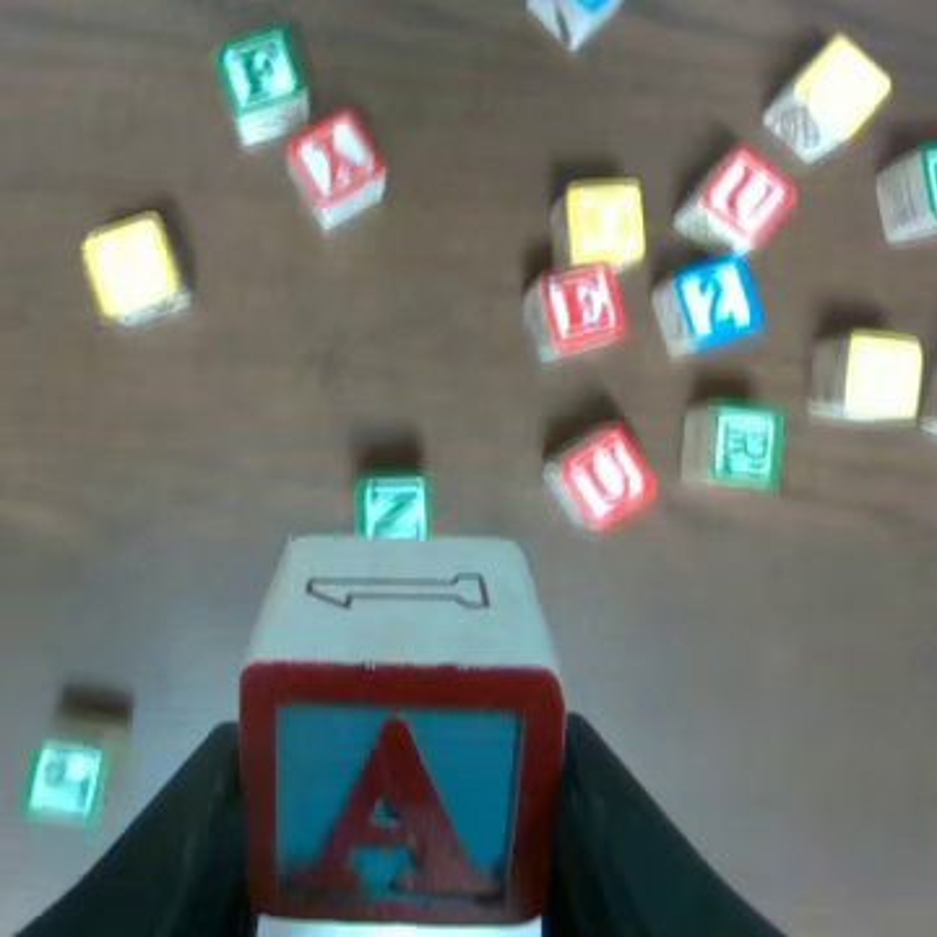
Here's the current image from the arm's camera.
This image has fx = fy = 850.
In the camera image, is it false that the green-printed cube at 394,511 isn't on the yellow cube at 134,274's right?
yes
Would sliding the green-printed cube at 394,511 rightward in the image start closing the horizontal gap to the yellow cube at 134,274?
no
